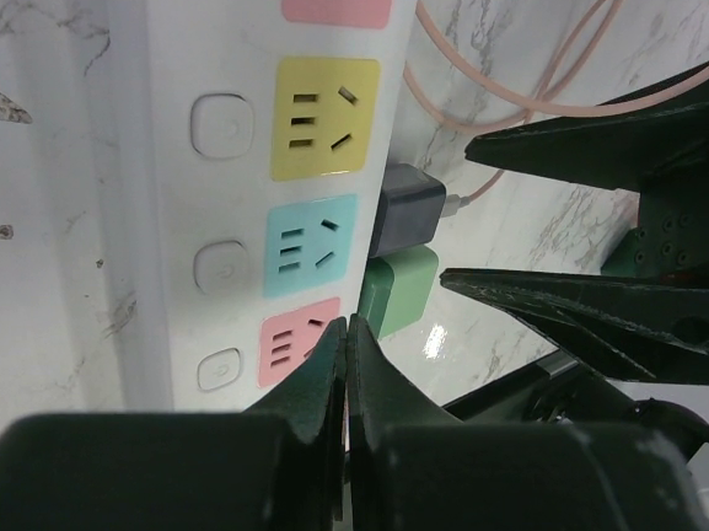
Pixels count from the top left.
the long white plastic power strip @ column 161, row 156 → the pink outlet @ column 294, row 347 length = 9.0 cm
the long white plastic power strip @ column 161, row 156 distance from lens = 11.4 cm
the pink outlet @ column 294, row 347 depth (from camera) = 18.0 cm
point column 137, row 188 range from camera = 12.5 cm
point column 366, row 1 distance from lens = 12.6 cm
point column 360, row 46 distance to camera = 13.2 cm
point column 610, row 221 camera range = 39.0 cm
